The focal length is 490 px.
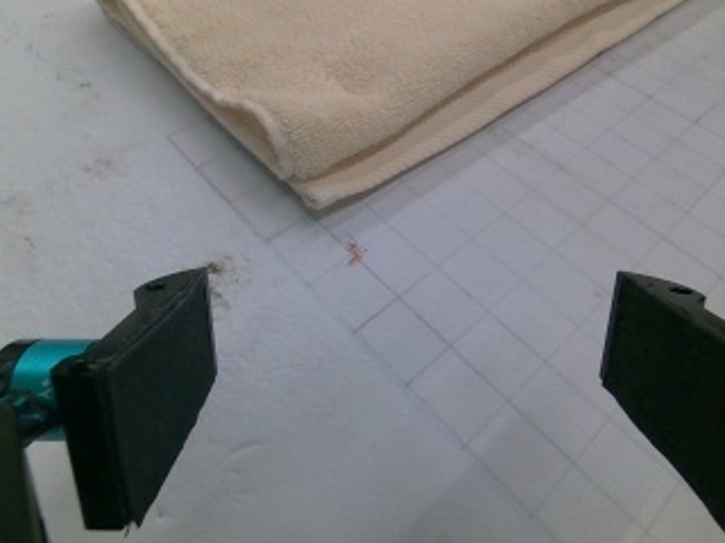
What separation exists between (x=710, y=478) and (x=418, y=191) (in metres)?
0.141

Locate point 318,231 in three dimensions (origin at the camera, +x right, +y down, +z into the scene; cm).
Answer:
(-1.6, -1.5, 18.1)

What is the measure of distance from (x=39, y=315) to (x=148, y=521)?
7.5 cm

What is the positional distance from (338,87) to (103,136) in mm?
99

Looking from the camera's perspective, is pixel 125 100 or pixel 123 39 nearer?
pixel 125 100

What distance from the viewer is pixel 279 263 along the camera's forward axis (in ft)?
0.564

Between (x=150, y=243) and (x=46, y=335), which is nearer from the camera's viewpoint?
(x=46, y=335)

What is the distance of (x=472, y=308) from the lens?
0.547 feet

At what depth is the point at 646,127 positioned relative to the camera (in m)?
0.228

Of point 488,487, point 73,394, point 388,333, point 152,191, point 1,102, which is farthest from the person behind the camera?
point 1,102

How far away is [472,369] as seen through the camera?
6.06 inches

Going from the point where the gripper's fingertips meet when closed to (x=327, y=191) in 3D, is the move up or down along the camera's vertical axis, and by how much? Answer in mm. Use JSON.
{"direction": "up", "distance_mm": 37}

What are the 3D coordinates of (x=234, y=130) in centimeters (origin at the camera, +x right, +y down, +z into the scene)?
(-4.9, -5.5, 19.0)

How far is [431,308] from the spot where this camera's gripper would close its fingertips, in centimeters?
5.4

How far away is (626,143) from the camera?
0.724 feet

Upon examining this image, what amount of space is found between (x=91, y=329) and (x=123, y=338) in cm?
9.5

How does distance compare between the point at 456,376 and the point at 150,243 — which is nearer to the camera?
the point at 456,376

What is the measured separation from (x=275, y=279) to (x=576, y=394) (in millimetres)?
104

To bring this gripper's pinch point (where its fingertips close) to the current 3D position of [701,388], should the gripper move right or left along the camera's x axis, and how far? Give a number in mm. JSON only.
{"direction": "right", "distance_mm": 43}

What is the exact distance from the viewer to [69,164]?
191 millimetres

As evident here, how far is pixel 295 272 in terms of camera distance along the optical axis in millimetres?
170

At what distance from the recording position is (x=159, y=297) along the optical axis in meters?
0.087

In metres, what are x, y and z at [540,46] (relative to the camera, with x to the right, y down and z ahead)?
(0.086, -0.110, 0.238)

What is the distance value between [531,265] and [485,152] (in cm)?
6.0

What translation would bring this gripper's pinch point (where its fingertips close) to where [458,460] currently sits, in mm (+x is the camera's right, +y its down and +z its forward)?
(18, 46, 25)

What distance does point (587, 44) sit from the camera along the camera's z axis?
0.255m

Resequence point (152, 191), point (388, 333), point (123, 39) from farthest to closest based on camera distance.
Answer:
1. point (123, 39)
2. point (152, 191)
3. point (388, 333)
